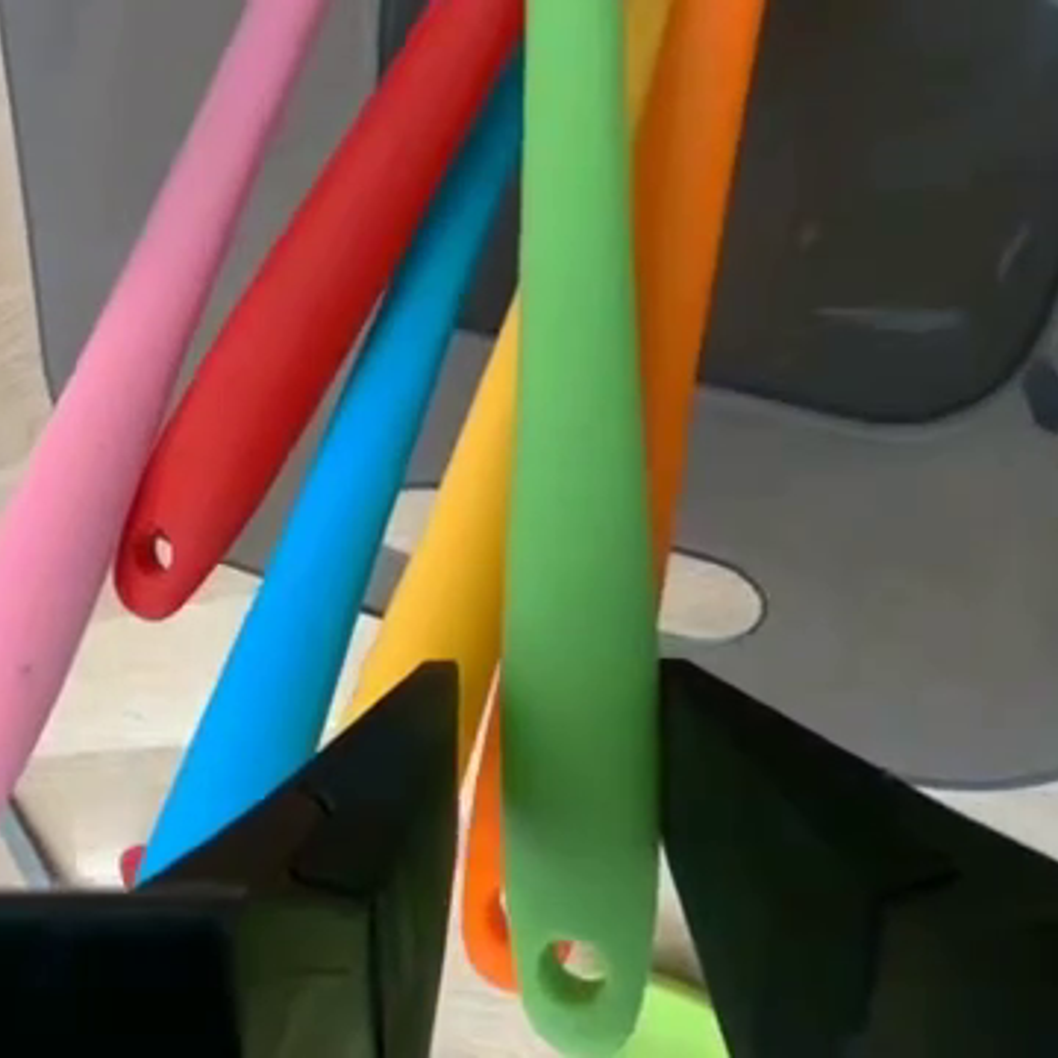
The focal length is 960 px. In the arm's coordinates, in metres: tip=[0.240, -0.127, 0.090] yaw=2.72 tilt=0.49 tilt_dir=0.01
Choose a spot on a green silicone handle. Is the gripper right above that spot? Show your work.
Green silicone handle: at (580, 583)
Spot straight below the gripper: (548, 699)
Gap right in the picture ≈ 0.002 m
Gap up in the picture ≈ 0.017 m
Picture right, in the arm's axes = (cos(yaw), sin(yaw)) = (cos(2.72), sin(2.72)) = (-0.912, 0.409)
Picture up, in the arm's axes = (-sin(yaw), cos(yaw)) = (-0.409, -0.912)
Move = gap right × picture right + gap up × picture up = 0.002 × (-0.912, 0.409) + 0.017 × (-0.409, -0.912) = (-0.009, -0.015) m
Target = tip + move = (0.240, -0.127) + (-0.009, -0.015) = (0.231, -0.142) m
Distance to move = √((-0.009)² + (-0.015)²) = 0.017 m
Lined up (within 0.02 m)? 0.017 < 0.02, so yes
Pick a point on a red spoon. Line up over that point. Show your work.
Red spoon: at (286, 339)
Spot straight below the gripper: (548, 699)
Gap right in the picture ≈ -0.046 m
Gap up in the picture ≈ 0.029 m
Picture right, in the arm's axes = (cos(yaw), sin(yaw)) = (cos(2.72), sin(2.72)) = (-0.912, 0.409)
Picture up, in the arm's axes = (-sin(yaw), cos(yaw)) = (-0.409, -0.912)
Move = gap right × picture right + gap up × picture up = -0.046 × (-0.912, 0.409) + 0.029 × (-0.409, -0.912) = (0.030, -0.045) m
Target = tip + move = (0.240, -0.127) + (0.030, -0.045) = (0.270, -0.172) m
Distance to move = √(0.030² + (-0.045)²) = 0.054 m
Lined up to begin with (within 0.02 m)? 0.054 ≥ 0.02, so no
